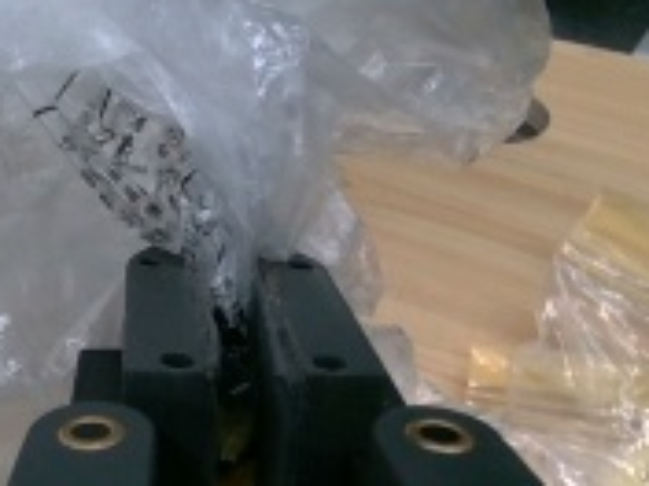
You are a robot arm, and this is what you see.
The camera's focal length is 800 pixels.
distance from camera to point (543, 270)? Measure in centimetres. 37.9cm
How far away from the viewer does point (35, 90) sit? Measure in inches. 4.2in
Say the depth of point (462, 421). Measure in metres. 0.079m
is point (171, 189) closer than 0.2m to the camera Yes
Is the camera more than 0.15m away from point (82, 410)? No
